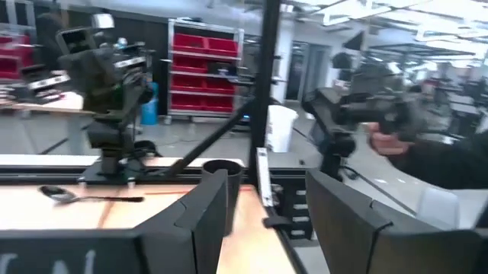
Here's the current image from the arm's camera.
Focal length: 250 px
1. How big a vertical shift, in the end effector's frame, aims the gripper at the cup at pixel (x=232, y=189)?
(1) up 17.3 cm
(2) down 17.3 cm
2
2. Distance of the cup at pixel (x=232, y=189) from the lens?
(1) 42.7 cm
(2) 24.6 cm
1
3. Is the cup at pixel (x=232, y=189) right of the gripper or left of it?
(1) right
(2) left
2
